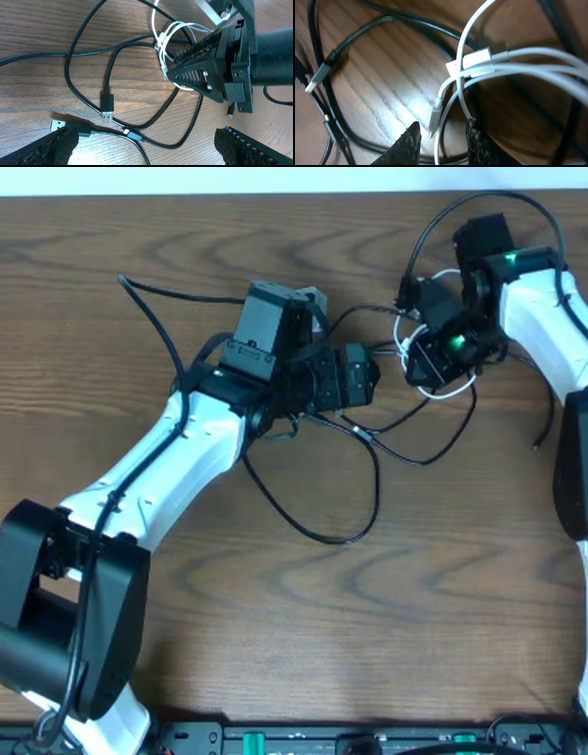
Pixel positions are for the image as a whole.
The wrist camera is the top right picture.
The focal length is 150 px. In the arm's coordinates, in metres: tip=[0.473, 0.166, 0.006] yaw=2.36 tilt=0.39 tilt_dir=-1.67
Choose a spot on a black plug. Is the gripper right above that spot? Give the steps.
Black plug: pixel (320, 73)
Where the gripper would land: (445, 126)
Error right in the image ~ -0.113 m
Error up in the image ~ 0.037 m
Image right, in the arm's axes = (cos(yaw), sin(yaw)) = (cos(2.36), sin(2.36)) = (-0.710, 0.704)
Image up, in the arm's axes = (-sin(yaw), cos(yaw)) = (-0.704, -0.710)
Move = error right * image right + error up * image up = -0.113 * (-0.710, 0.704) + 0.037 * (-0.704, -0.710) = (0.054, -0.106) m
Target = tip + move = (0.473, 0.166) + (0.054, -0.106) = (0.527, 0.060) m
Length of the move = sqrt(0.054**2 + (-0.106)**2) = 0.119 m
Lined up (within 0.02 m)? 0.119 >= 0.02, so no
